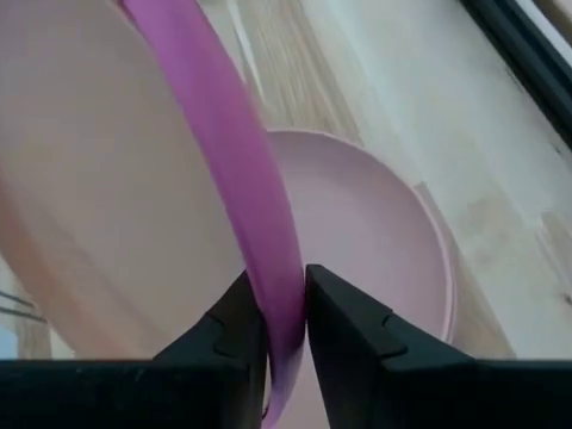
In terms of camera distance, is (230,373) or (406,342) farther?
(406,342)

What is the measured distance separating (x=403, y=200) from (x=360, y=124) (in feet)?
0.24

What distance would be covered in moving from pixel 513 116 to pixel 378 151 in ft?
0.33

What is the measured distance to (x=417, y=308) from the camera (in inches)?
9.93

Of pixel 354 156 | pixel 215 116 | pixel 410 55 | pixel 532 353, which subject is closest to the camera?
pixel 215 116

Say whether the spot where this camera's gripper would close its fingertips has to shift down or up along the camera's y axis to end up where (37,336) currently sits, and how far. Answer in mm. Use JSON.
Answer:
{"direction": "down", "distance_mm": 76}

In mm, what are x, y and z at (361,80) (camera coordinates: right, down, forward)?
(62, -110, 324)

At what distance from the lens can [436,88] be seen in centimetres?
31.1

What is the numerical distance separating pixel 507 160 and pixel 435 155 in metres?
0.05

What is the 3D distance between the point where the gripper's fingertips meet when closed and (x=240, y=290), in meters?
0.03

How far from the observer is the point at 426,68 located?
320 millimetres

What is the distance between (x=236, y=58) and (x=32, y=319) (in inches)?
11.07

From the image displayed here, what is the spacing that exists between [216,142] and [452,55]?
317mm

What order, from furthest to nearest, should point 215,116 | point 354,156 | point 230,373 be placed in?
point 354,156 → point 215,116 → point 230,373

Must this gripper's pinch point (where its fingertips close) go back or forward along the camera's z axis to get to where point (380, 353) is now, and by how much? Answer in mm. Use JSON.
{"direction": "back", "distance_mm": 48}

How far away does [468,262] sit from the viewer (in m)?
0.26

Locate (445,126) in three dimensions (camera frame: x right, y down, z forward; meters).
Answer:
(0.118, -0.066, 0.299)

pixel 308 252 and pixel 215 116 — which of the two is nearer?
pixel 215 116

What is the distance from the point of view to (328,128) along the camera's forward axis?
311 mm

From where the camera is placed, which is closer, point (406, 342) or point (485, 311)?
point (406, 342)

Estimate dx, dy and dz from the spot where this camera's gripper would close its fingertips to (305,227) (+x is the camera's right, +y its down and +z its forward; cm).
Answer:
(1.2, -1.0, 17.0)

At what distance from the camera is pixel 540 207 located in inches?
10.56

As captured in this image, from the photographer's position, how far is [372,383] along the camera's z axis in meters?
0.06

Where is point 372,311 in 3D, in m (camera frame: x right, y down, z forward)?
(0.017, 0.019, 0.077)

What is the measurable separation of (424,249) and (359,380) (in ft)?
0.69

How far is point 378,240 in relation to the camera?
271 millimetres

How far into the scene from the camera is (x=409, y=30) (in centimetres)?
33.5
